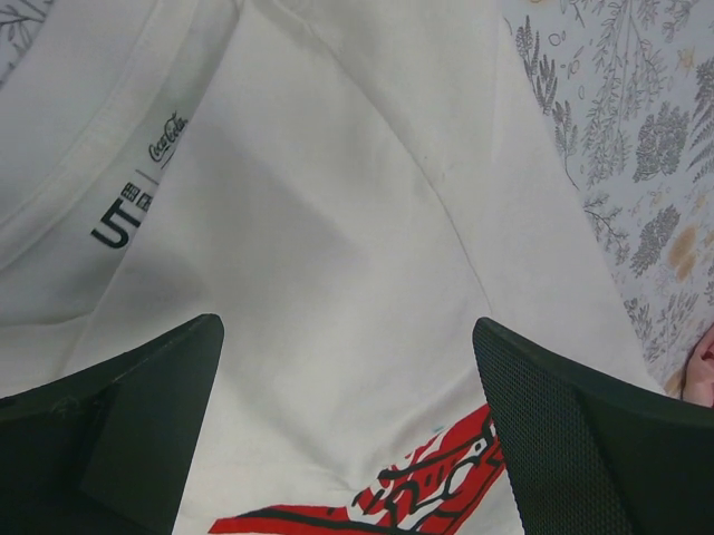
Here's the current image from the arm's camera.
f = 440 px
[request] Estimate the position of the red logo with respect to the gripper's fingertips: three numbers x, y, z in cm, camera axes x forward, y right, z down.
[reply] (17.6, 6.1, 14.8)
